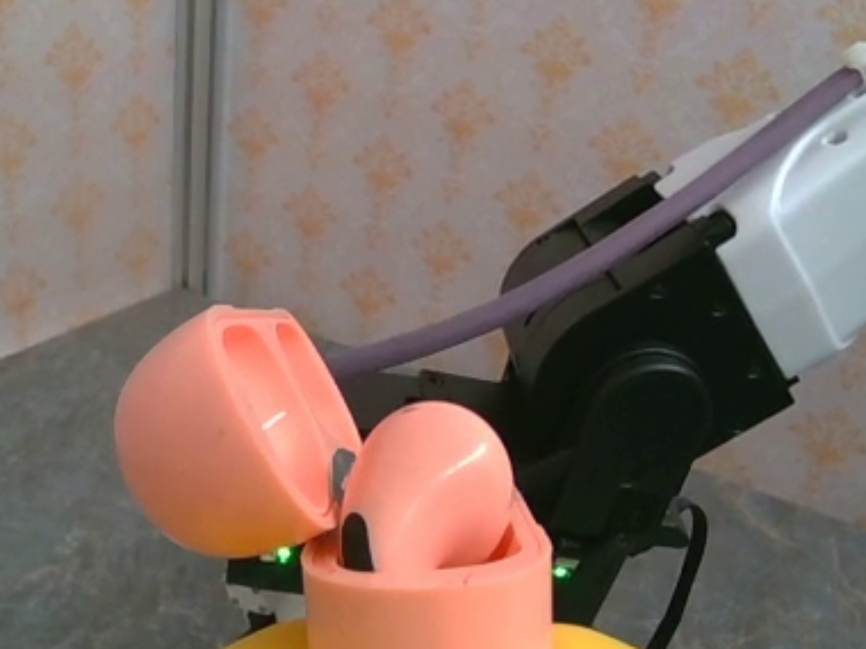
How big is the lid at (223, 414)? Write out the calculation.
Real size ≈ 1.9 cm
Edge pixels: (180, 329), (288, 544)
Size in pixels = √((288 − 180)² + (544 − 329)²) = 241 px
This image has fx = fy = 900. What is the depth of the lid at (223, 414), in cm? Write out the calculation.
Distance from the camera = focal length × real size / size in pixels = 900 × 1.9 / 241 = 7.1 cm
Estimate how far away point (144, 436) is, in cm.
7.0
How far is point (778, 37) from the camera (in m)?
0.634
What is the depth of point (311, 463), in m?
0.077
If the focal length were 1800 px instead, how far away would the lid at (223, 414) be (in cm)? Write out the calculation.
Distance from the camera = focal length × real size / size in pixels = 1800 × 1.9 / 241 = 14.2 cm
